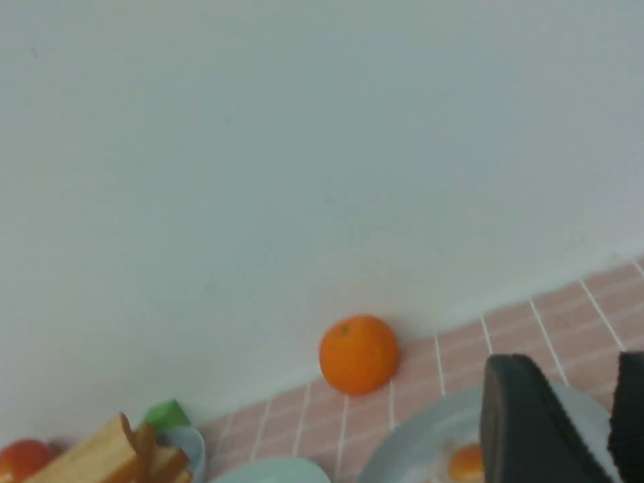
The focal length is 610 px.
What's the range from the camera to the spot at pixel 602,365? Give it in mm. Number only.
455
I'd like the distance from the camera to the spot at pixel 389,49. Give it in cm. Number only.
52.0
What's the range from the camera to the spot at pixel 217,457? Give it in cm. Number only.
61.0
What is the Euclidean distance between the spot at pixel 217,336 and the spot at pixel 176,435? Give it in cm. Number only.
11.6
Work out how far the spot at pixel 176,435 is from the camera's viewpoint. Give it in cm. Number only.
65.3
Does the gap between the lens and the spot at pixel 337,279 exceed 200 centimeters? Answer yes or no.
no
